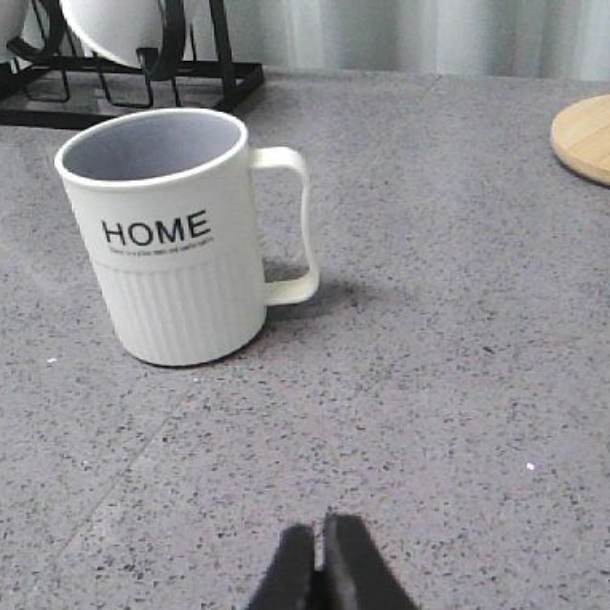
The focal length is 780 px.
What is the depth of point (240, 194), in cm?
32.2
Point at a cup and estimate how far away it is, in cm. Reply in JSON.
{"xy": [157, 182], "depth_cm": 29.3}
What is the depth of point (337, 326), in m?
0.38
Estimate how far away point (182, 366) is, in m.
0.36
